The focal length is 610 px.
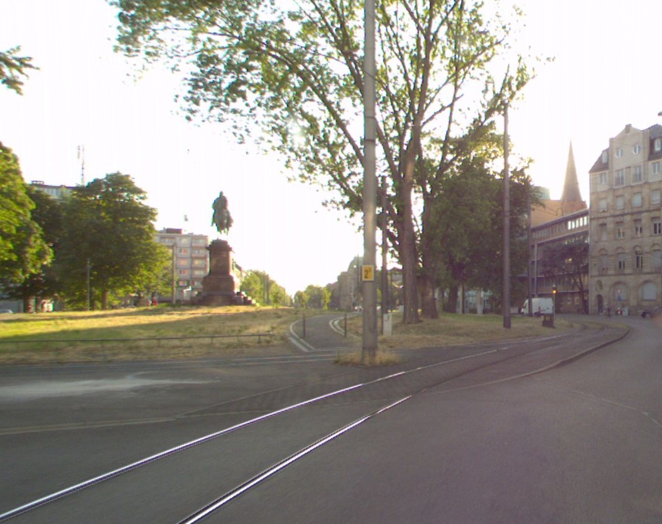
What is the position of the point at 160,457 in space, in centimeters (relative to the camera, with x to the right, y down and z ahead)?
(-166, 205, 731)

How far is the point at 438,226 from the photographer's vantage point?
116ft

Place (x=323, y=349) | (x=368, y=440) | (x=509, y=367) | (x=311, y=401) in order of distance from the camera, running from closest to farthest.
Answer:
(x=368, y=440) → (x=311, y=401) → (x=509, y=367) → (x=323, y=349)

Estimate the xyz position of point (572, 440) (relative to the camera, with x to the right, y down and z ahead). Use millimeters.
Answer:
(2752, 2048, 6564)

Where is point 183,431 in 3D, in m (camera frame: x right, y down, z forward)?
(-1.71, 2.14, 8.66)

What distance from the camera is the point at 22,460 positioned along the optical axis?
24.5ft

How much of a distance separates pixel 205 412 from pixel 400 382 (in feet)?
13.9

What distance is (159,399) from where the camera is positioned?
37.6 ft

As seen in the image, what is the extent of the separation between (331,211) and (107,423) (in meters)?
29.7

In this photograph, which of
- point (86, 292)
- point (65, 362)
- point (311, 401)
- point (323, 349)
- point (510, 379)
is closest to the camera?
point (311, 401)

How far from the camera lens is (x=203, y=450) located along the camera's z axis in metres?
7.48

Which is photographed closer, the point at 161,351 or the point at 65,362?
the point at 65,362

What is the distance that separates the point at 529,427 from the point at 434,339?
17.4 meters

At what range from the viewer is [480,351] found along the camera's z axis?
67.1ft

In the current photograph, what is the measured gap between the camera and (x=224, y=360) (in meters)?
20.5

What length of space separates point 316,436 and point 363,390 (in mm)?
4115

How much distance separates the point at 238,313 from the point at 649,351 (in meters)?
37.3

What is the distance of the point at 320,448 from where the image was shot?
7.05 meters

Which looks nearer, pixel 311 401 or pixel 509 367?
pixel 311 401

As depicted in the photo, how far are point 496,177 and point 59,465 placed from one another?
106 feet

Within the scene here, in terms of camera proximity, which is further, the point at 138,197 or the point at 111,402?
the point at 138,197

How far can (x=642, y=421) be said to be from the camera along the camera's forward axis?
732 centimetres

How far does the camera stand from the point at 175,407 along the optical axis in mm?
10492
